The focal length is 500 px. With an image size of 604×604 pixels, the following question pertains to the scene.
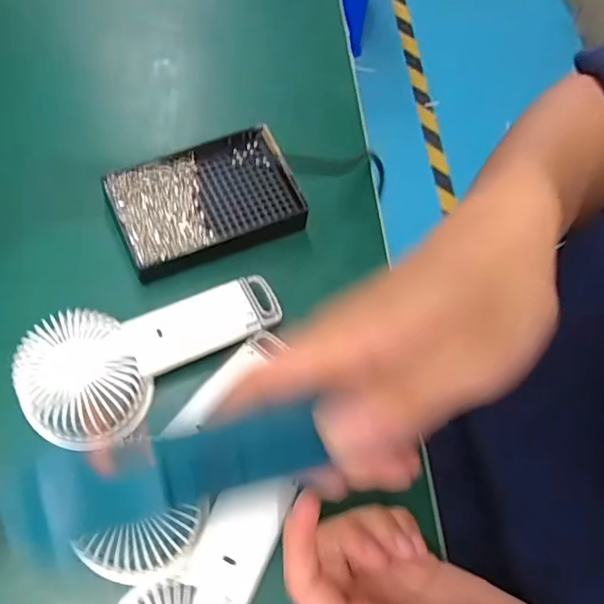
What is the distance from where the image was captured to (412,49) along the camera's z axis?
1620mm

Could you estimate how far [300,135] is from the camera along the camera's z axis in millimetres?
453

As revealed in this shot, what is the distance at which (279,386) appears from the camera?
0.184 meters

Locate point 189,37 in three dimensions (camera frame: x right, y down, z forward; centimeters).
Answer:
(-11.0, -23.4, 48.0)

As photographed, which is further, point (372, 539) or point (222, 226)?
point (222, 226)

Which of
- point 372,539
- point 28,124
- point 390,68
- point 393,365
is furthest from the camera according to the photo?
point 390,68

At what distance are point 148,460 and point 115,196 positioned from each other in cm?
28.5

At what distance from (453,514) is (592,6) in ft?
5.895

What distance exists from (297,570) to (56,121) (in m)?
0.415

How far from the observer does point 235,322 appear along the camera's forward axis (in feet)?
1.105

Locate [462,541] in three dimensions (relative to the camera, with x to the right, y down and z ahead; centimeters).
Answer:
(9.6, 15.1, 31.8)

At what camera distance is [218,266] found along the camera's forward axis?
0.392 meters

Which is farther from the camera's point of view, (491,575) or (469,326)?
(491,575)

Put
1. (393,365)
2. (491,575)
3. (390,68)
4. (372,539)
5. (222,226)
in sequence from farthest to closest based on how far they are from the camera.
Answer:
(390,68) > (222,226) > (491,575) > (372,539) > (393,365)

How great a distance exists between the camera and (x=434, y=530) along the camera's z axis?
0.319m

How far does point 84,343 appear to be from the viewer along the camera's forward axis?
0.293 meters

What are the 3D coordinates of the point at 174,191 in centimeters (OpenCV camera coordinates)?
(-10.2, -8.2, 38.4)

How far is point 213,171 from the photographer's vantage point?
1.329 feet

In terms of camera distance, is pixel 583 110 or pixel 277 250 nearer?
pixel 583 110

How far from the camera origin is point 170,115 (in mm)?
447

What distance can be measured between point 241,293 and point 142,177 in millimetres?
121

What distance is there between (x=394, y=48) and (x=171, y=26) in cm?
122.6

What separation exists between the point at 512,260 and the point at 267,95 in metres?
0.328
